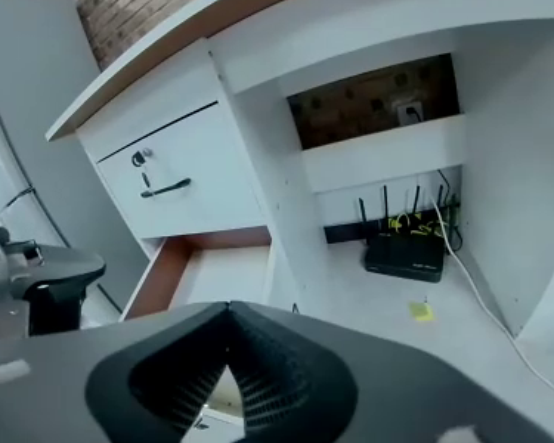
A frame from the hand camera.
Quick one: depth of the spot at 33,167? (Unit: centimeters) Close to 39.9 cm.
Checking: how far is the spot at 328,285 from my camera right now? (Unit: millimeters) Maybe 768 mm.
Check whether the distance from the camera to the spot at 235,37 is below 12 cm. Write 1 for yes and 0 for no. 0
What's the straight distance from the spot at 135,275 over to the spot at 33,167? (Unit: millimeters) They're about 532 mm apart.
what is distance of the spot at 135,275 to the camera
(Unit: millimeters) It's 751 mm away.
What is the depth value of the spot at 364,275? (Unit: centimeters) Looks like 76.3 cm.
